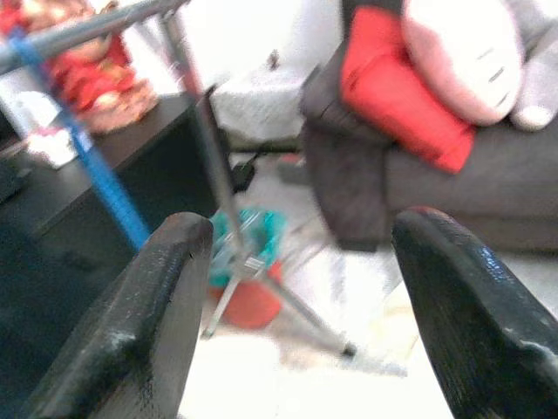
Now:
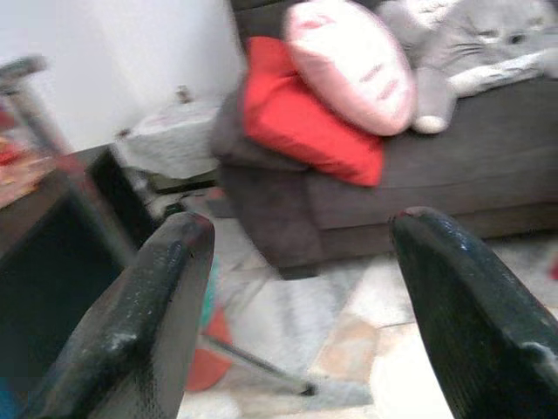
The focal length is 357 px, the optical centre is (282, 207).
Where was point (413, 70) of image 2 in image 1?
[527, 57]
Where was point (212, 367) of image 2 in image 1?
[263, 311]
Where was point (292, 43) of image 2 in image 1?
[406, 14]
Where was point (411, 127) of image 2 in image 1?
[509, 117]
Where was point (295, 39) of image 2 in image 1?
[409, 10]
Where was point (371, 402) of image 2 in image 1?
[405, 377]
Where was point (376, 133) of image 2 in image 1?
[470, 118]
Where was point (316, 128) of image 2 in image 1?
[410, 103]
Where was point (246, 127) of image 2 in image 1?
[341, 91]
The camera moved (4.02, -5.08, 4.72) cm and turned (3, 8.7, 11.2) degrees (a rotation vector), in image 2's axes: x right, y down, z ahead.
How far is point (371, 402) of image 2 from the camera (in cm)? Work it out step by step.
In image 1: (405, 377)
Lens distortion: small
With the camera's turn undone = (405, 377) rotated by (-3, -8.7, -11.2) degrees = (381, 370)
Shift in y = 370 − 402 = -32 px
Pixels from centre = 370 − 207 = 163 px
Depth = (focal length × move down − pixels from centre × move ahead) ÷ shift = (357 × (-5.08) − 163 × 4.72) ÷ (-32) = (-1813.56 − 769.36) ÷ (-32) = -2582.92 ÷ (-32) = 80.7 cm
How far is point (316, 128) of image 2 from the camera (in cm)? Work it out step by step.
In image 1: (410, 103)
Lens distortion: small
With the camera's turn undone = (410, 103) rotated by (-3, -8.7, -11.2) degrees = (331, 110)
Shift in y = 110 − 128 = -18 px
Pixels from centre = 110 − 207 = -97 px
Depth = (focal length × move down − pixels from centre × move ahead) ÷ shift = (357 × (-5.08) − (-97) × 4.72) ÷ (-18) = (-1813.56 − (-457.84)) ÷ (-18) = -1355.72 ÷ (-18) = 75.3 cm
